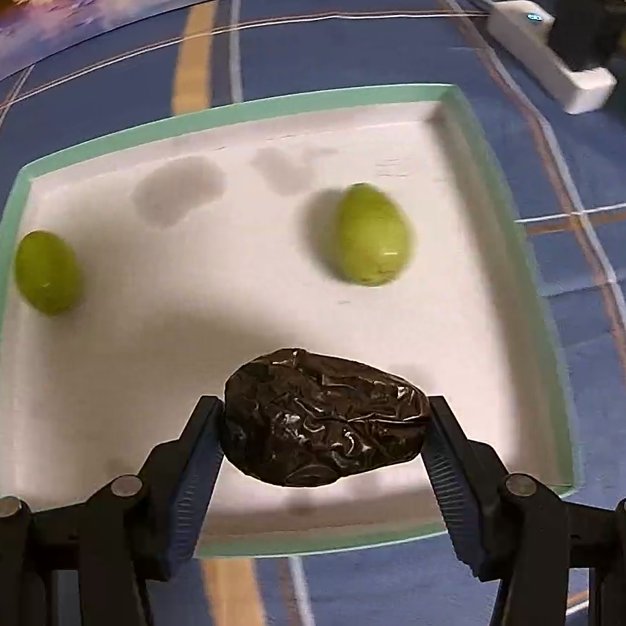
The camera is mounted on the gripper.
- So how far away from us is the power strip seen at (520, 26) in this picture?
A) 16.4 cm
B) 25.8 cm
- B)
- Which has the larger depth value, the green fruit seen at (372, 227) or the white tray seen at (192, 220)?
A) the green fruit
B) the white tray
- B)
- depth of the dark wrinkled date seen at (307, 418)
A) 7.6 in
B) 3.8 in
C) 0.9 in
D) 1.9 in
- B)
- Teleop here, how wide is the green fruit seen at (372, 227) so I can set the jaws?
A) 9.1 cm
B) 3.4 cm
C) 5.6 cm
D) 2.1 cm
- B)
